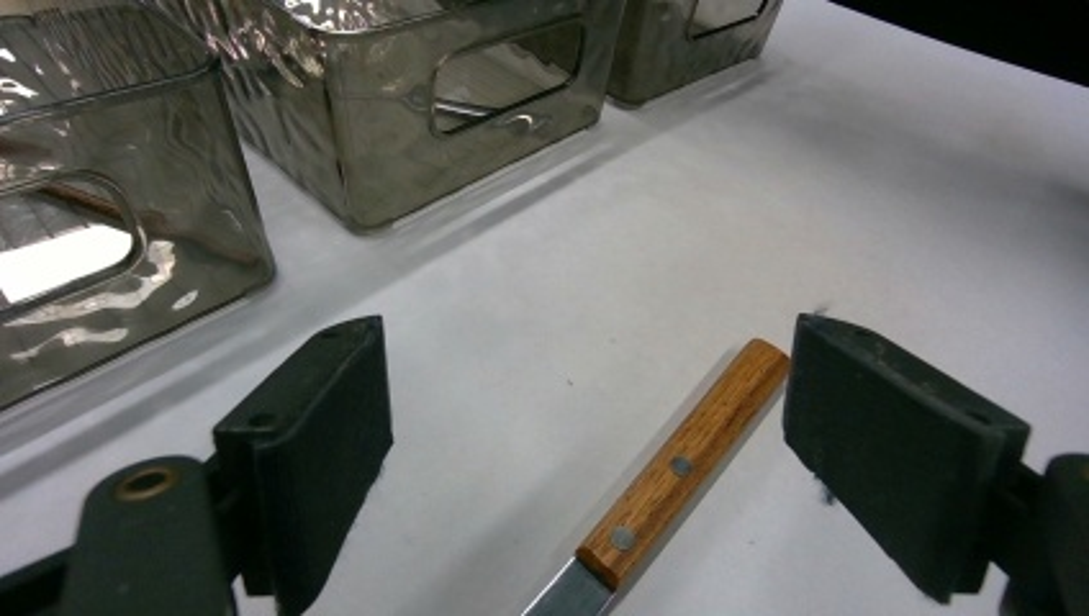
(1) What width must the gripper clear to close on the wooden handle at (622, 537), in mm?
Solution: ~13 mm.
